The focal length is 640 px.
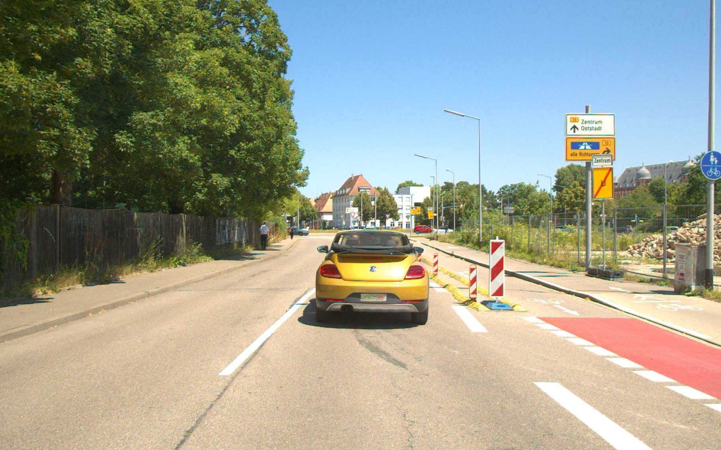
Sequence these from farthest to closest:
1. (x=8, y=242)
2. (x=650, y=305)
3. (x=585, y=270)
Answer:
(x=585, y=270)
(x=8, y=242)
(x=650, y=305)

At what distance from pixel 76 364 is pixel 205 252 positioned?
23.9m

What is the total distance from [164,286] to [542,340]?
10.8 m

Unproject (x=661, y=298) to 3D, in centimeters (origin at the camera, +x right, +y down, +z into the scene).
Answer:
(648, 151, 1376)

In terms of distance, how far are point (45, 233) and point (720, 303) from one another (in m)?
15.3

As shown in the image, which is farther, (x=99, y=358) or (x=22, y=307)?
(x=22, y=307)

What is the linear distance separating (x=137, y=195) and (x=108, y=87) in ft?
30.8

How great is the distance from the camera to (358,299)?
9.05 meters

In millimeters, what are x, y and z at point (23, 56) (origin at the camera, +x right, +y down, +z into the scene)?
(-5244, -2501, 10001)

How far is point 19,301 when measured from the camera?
12953 mm

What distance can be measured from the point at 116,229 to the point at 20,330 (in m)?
10.8

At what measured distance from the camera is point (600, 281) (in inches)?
719

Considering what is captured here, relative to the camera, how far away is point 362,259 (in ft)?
30.8

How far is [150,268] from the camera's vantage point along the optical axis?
21016 millimetres

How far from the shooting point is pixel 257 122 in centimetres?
2794

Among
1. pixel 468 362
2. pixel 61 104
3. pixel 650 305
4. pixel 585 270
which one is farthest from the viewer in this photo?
pixel 585 270

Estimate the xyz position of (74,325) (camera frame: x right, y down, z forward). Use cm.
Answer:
(-469, 158, 1058)

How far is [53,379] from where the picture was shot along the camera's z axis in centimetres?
670

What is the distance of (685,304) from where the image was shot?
42.4 ft

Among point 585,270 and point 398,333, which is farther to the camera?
point 585,270

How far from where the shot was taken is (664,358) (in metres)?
7.89

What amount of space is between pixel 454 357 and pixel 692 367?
107 inches

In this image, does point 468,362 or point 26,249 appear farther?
point 26,249
